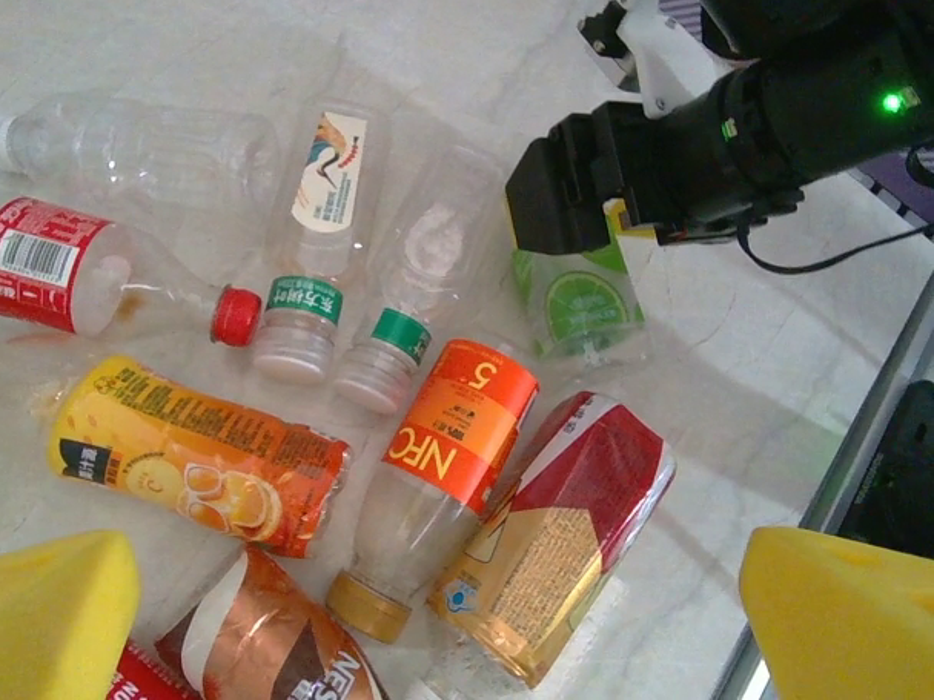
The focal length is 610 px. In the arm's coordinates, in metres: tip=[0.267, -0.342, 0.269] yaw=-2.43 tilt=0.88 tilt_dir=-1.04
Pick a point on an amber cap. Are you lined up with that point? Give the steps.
Amber cap: pixel (369, 608)
Going straight down, the gripper lands at: (340, 582)
Error right in the picture ≈ 0.014 m
Error up in the picture ≈ -0.012 m
Picture right, in the arm's axes = (cos(yaw), sin(yaw)) = (cos(-2.43), sin(-2.43)) = (-0.757, -0.653)
Picture up, in the arm's axes = (-sin(yaw), cos(yaw)) = (0.653, -0.757)
Move = error right * picture right + error up * picture up = 0.014 * (-0.757, -0.653) + (-0.012) * (0.653, -0.757) = (-0.018, 0.000) m
New position = tip + move = (0.267, -0.342) + (-0.018, 0.000) = (0.249, -0.342) m
Length of the move = sqrt((-0.018)^2 + 0.000^2) = 0.018 m
Lined up (within 0.02 m)? 0.018 < 0.02, so yes
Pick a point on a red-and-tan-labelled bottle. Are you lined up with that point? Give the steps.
Red-and-tan-labelled bottle: pixel (566, 531)
Going straight down, the gripper lands at: (340, 582)
Error right in the picture ≈ 0.103 m
Error up in the picture ≈ 0.021 m
Picture right, in the arm's axes = (cos(yaw), sin(yaw)) = (cos(-2.43), sin(-2.43)) = (-0.757, -0.653)
Picture up, in the arm's axes = (-sin(yaw), cos(yaw)) = (0.653, -0.757)
Move = error right * picture right + error up * picture up = 0.103 * (-0.757, -0.653) + 0.021 * (0.653, -0.757) = (-0.064, -0.083) m
New position = tip + move = (0.267, -0.342) + (-0.064, -0.083) = (0.203, -0.425) m
Length of the move = sqrt((-0.064)^2 + (-0.083)^2) = 0.105 m
Lined up (within 0.02 m)? 0.105 >= 0.02, so no
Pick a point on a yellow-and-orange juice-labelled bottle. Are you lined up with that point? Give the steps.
Yellow-and-orange juice-labelled bottle: pixel (197, 458)
Going straight down, the gripper lands at: (340, 582)
Error right in the picture ≈ -0.068 m
Error up in the picture ≈ 0.050 m
Picture right, in the arm's axes = (cos(yaw), sin(yaw)) = (cos(-2.43), sin(-2.43)) = (-0.757, -0.653)
Picture up, in the arm's axes = (-sin(yaw), cos(yaw)) = (0.653, -0.757)
Move = error right * picture right + error up * picture up = -0.068 * (-0.757, -0.653) + 0.050 * (0.653, -0.757) = (0.084, 0.007) m
New position = tip + move = (0.267, -0.342) + (0.084, 0.007) = (0.351, -0.335) m
Length of the move = sqrt(0.084^2 + 0.007^2) = 0.084 m
Lined up (within 0.02 m)? 0.084 >= 0.02, so no
